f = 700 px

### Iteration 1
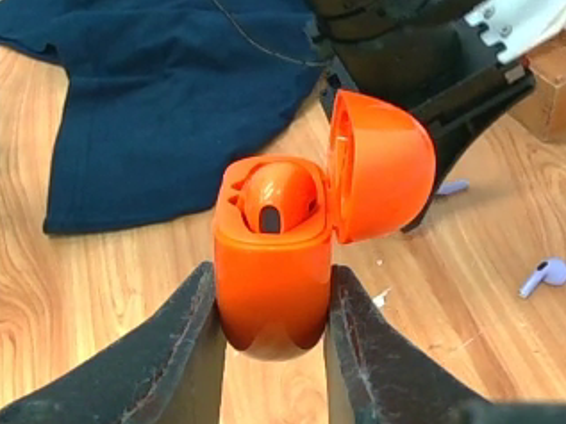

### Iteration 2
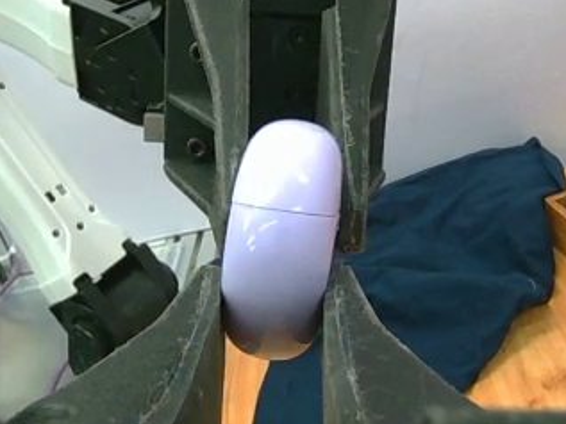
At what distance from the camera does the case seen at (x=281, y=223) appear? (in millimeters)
125 millimetres
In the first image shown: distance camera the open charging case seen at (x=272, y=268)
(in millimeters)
111 millimetres
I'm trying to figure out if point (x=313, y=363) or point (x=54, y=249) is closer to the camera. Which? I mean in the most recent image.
point (x=54, y=249)
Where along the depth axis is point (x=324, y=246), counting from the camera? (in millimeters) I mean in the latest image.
127 millimetres
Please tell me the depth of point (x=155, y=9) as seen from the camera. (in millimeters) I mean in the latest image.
315 millimetres
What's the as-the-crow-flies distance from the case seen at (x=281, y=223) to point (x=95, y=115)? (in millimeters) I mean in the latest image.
718 millimetres
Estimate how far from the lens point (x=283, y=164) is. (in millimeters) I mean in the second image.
128 millimetres
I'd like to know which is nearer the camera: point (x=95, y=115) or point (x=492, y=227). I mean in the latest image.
point (x=492, y=227)
